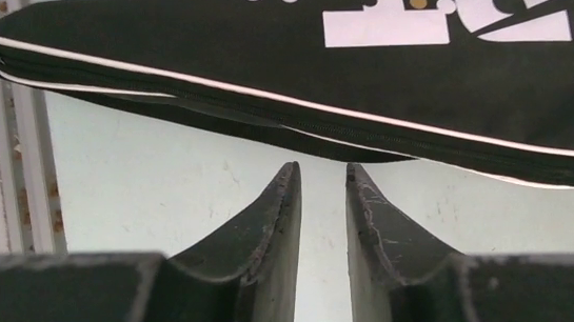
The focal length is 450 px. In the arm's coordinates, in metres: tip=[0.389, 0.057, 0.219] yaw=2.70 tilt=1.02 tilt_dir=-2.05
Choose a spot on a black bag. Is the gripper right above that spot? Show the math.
Black bag: pixel (569, 77)
Going straight down, the gripper lands at: (307, 178)
Gap right in the image ~ 0.161 m
Gap up in the image ~ 0.061 m
Image right, in the arm's axes = (cos(yaw), sin(yaw)) = (cos(2.70), sin(2.70)) = (-0.904, 0.427)
Image up, in the arm's axes = (-sin(yaw), cos(yaw)) = (-0.427, -0.904)
Move = gap right * image right + gap up * image up = 0.161 * (-0.904, 0.427) + 0.061 * (-0.427, -0.904) = (-0.172, 0.014) m
New position = tip + move = (0.389, 0.057) + (-0.172, 0.014) = (0.217, 0.071) m
Distance to move = sqrt((-0.172)**2 + 0.014**2) = 0.173 m
Lined up (within 0.02 m)? 0.173 >= 0.02, so no
